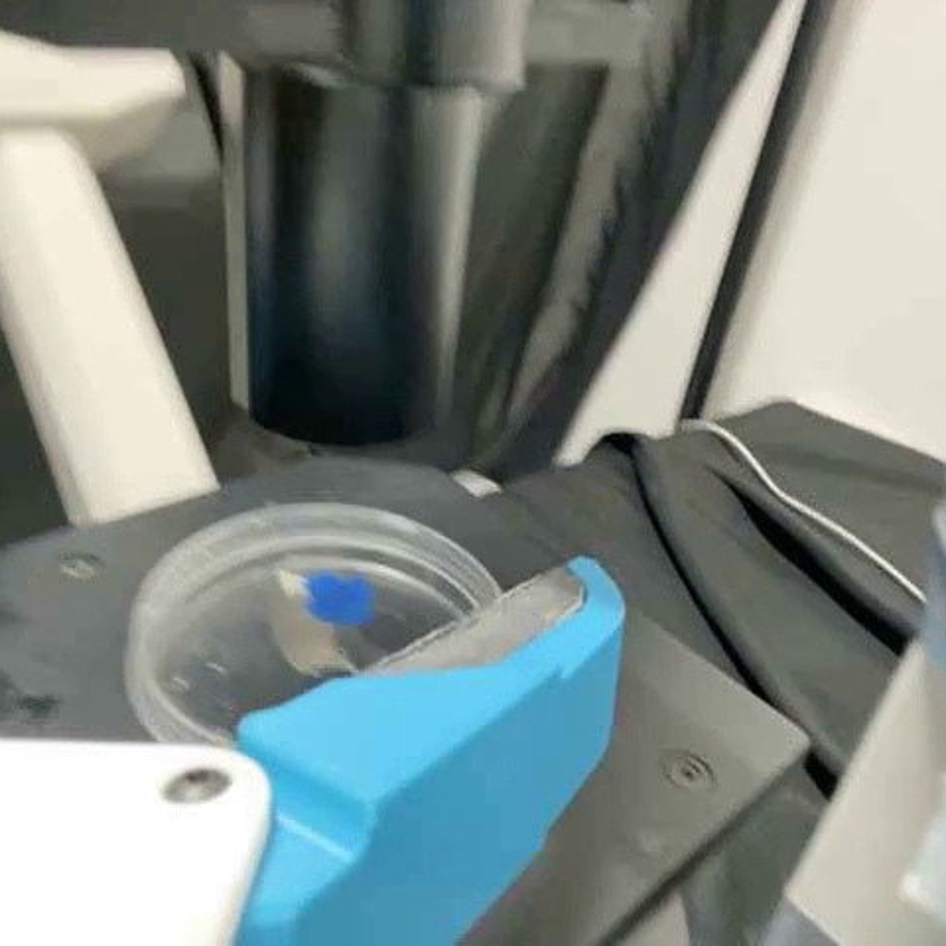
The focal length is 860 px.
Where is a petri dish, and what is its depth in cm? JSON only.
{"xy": [225, 615], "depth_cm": 24.0}
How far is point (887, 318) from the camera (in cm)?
96.4
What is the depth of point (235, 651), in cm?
23.1
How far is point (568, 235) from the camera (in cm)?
124.9
